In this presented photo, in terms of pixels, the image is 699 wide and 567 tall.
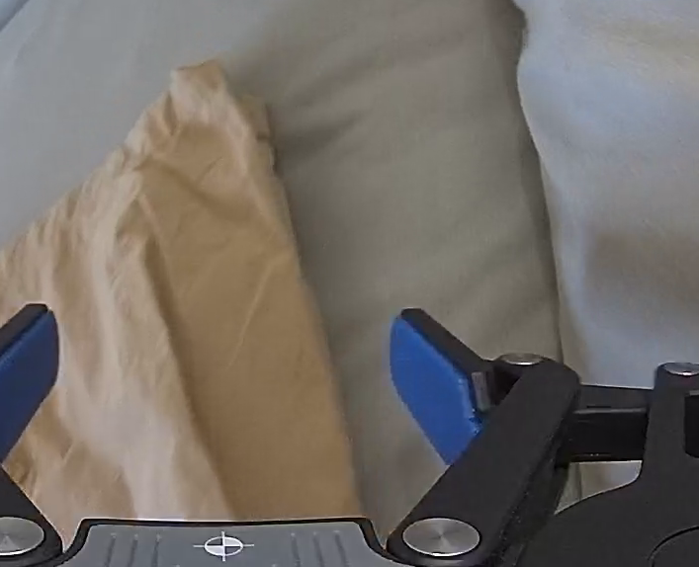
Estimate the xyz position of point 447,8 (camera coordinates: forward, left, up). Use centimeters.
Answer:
(23.1, -3.4, 8.9)

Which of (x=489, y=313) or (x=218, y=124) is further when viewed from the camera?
(x=218, y=124)

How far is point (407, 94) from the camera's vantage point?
0.232 meters

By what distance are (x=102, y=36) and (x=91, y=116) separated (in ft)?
0.155

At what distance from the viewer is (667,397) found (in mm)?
90

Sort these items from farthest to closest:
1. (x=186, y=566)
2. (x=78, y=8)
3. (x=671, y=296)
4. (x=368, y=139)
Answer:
(x=78, y=8), (x=368, y=139), (x=671, y=296), (x=186, y=566)

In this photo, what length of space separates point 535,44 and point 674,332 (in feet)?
0.297

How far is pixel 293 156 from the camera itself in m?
0.253

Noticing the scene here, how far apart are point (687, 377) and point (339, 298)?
142mm

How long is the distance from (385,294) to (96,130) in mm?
192

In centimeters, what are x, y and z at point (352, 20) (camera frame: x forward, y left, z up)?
(25.0, -0.2, 9.2)

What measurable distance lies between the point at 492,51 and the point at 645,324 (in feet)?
0.371

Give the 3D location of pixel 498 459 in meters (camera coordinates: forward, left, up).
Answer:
(0.080, -0.017, -0.020)

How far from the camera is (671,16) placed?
0.127 m

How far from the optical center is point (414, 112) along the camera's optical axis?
22.9 centimetres

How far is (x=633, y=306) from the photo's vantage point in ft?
0.480

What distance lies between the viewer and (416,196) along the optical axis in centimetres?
22.2

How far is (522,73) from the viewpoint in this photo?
0.199 m

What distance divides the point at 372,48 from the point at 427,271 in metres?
0.082

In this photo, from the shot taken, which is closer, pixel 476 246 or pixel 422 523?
pixel 422 523

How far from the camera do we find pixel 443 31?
0.230 meters

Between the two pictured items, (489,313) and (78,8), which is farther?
(78,8)

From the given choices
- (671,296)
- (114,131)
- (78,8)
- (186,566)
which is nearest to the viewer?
(186,566)
